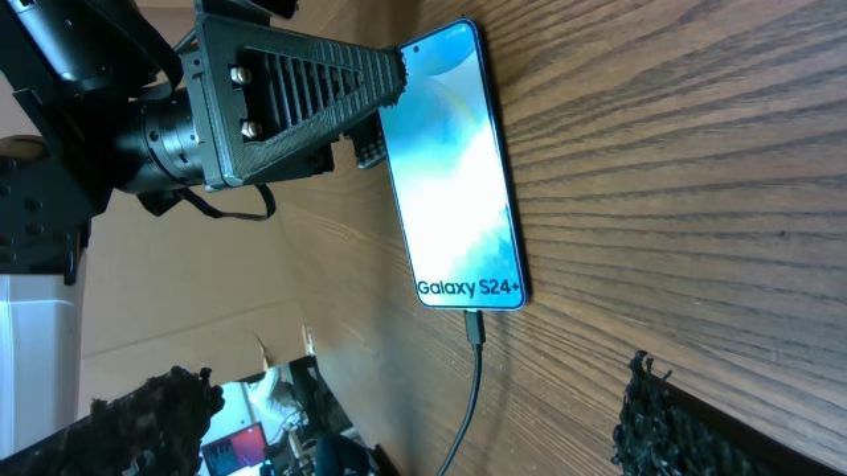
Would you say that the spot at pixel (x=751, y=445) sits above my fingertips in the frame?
No.

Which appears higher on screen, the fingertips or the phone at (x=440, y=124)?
The phone at (x=440, y=124) is higher in the frame.

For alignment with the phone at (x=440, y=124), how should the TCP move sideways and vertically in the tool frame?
I'd say 0.4 in to the right and 1.1 in up.

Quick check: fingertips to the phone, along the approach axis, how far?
7.0 in.

